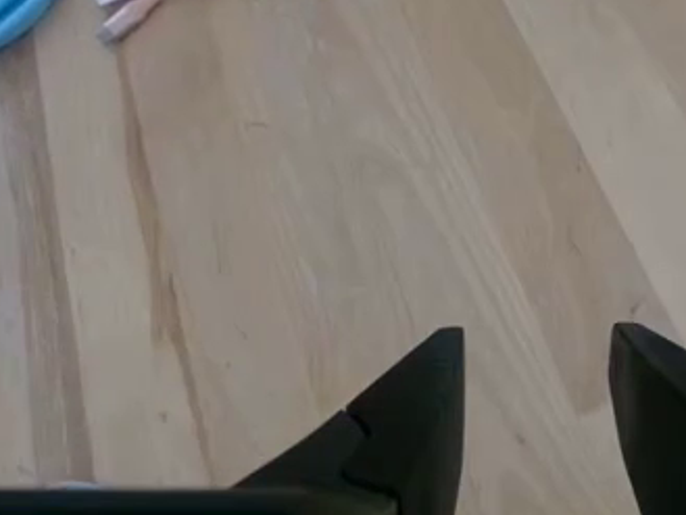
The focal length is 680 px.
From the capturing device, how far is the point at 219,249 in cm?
31.4

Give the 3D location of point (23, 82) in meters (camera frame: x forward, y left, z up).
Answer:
(0.383, 0.162, 0.091)

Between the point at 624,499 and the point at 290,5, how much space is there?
27.8 cm

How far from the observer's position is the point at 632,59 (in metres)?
0.285

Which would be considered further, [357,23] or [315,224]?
[357,23]

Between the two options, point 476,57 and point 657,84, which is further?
point 476,57

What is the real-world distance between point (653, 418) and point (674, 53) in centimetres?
25.3

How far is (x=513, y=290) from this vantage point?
267mm

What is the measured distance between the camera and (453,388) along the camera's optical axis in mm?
85

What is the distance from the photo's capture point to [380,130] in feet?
1.019

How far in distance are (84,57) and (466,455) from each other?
28.2 cm

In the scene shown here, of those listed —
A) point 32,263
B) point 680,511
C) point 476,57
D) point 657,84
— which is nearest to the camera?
point 680,511

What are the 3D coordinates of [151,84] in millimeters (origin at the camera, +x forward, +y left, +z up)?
(359, 94, 87)

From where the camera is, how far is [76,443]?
30.2 centimetres

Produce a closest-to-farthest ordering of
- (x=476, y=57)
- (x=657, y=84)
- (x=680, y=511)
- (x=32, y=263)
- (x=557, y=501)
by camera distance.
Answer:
(x=680, y=511)
(x=557, y=501)
(x=657, y=84)
(x=476, y=57)
(x=32, y=263)

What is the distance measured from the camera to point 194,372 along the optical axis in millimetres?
297

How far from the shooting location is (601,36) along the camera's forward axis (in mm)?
293

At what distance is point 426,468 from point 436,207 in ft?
0.748

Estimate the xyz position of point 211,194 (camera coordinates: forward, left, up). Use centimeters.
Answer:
(32.5, 5.8, 2.9)

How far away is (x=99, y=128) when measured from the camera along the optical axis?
358mm

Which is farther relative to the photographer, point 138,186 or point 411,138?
point 138,186

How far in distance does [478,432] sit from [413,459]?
20.0cm

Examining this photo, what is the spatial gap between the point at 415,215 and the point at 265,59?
0.118 m
